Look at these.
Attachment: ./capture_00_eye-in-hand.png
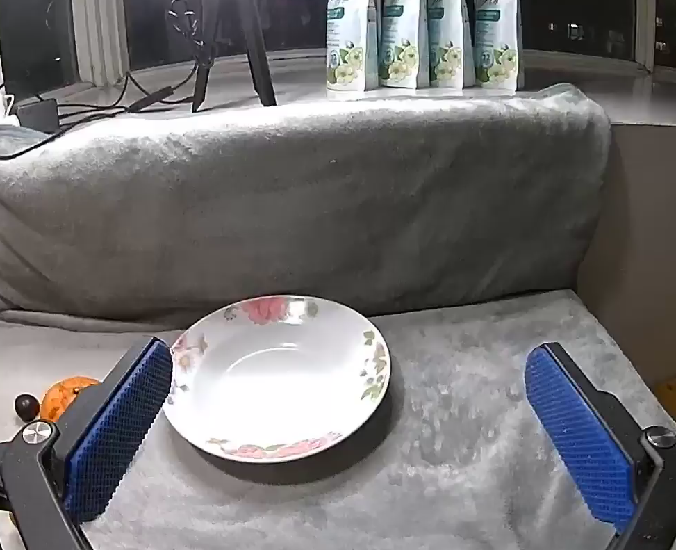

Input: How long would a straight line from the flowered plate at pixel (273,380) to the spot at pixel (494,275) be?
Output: That's roughly 8.9 inches.
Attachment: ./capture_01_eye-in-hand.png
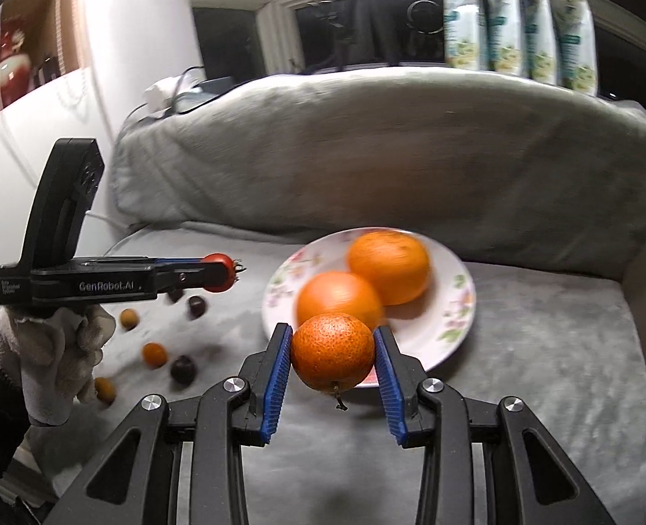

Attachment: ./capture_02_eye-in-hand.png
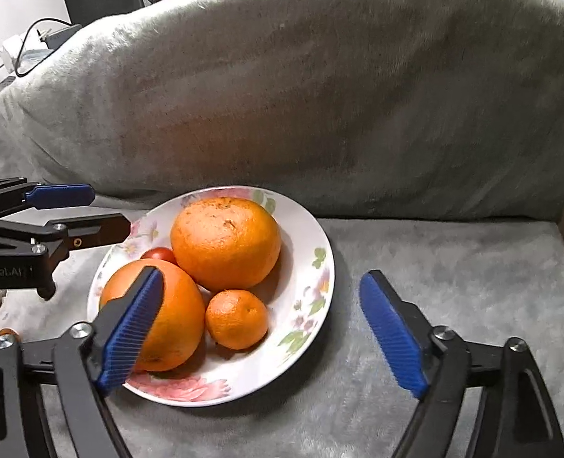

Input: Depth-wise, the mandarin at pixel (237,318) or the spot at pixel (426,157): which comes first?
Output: The mandarin at pixel (237,318) is in front.
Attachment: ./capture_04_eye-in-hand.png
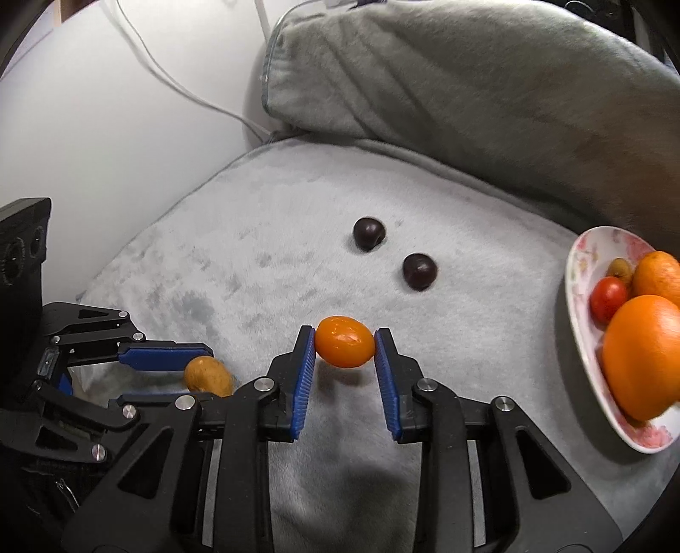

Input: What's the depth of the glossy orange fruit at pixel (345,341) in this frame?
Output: Somewhere near 4.3 inches.
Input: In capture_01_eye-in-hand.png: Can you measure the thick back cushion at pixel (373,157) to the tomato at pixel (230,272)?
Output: My estimate is 6.3 inches.
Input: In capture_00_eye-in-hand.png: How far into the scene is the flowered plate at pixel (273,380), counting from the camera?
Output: The depth is 13.4 inches.
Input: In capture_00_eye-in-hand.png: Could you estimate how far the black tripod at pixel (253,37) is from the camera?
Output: The depth is 14.4 inches.
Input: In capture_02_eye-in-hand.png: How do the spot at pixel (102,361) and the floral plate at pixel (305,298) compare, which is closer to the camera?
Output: It's the spot at pixel (102,361).
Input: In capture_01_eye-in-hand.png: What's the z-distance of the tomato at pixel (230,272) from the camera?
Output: Its depth is about 8.0 inches.
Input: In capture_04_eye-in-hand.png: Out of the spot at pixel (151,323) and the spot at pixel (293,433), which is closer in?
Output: Pretty sure it's the spot at pixel (293,433).
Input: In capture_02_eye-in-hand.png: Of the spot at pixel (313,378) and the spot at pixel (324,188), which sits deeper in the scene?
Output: It's the spot at pixel (324,188).
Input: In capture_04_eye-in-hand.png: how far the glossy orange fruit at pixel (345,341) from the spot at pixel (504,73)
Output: Estimated: 8.7 inches.
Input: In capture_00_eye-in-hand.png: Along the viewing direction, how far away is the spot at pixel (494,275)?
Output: 15.5 inches, roughly.
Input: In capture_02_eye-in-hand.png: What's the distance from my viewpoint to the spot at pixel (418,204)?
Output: Depth: 8.3 inches.
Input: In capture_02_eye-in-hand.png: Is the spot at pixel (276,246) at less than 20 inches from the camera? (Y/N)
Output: Y
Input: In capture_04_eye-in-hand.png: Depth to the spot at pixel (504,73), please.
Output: Approximately 5.1 inches.
